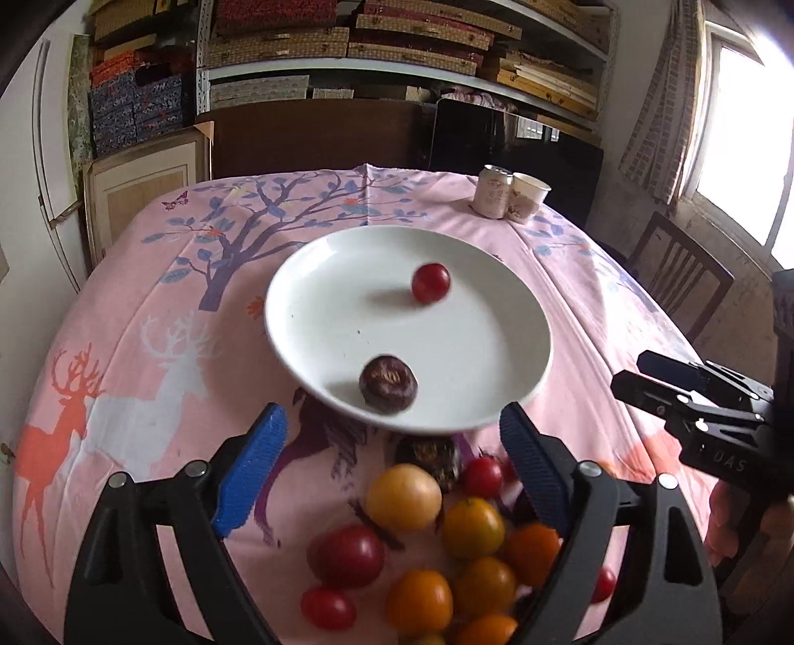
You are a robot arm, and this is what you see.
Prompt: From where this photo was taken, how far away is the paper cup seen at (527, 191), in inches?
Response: 18.5

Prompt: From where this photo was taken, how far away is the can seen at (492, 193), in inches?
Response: 18.9

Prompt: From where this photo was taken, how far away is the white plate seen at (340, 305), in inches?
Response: 11.1

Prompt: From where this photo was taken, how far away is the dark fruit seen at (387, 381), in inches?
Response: 8.1

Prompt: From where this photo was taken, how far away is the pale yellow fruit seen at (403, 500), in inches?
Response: 5.6

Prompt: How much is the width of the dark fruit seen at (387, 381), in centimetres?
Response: 3.8

